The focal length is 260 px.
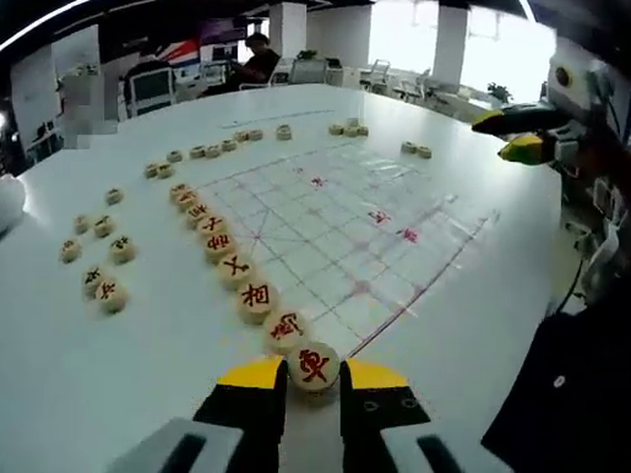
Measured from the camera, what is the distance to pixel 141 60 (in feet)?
5.391

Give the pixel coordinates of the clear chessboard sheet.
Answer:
(342, 221)

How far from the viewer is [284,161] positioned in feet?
1.111

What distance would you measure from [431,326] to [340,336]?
63 millimetres

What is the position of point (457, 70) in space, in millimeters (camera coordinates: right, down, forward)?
(2529, -2938, 3350)

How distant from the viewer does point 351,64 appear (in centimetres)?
481.0

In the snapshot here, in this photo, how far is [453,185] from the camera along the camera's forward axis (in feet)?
1.037

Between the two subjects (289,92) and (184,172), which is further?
(289,92)

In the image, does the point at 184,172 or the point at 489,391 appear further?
the point at 184,172

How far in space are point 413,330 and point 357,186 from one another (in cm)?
18.2

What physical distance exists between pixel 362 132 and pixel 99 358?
1.622 ft

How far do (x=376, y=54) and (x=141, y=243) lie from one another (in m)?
5.772

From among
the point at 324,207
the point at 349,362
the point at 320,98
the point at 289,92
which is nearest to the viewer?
the point at 349,362

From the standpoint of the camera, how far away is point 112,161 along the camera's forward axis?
0.376 meters

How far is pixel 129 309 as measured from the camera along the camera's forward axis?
0.146 meters

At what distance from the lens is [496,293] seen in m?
0.173

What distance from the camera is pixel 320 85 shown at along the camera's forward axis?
109.5 cm

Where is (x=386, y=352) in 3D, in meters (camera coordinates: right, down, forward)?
(0.043, 0.068, 0.139)
